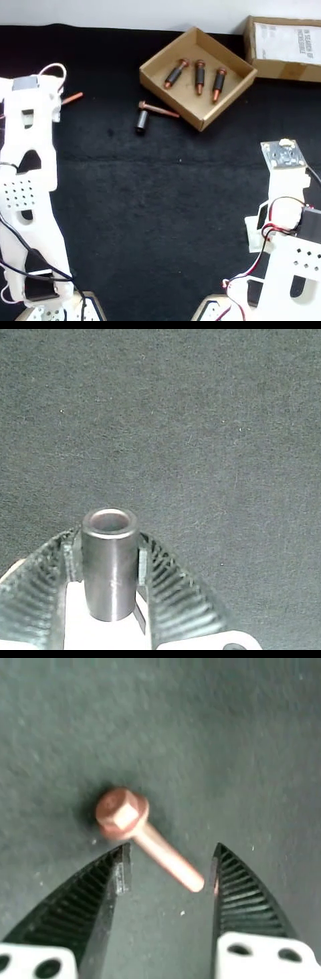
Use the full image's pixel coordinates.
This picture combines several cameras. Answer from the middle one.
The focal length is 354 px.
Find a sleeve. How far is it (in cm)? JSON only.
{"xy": [111, 569], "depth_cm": 11.9}
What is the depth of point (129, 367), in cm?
20.6
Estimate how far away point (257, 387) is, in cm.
21.1
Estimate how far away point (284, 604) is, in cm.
26.0
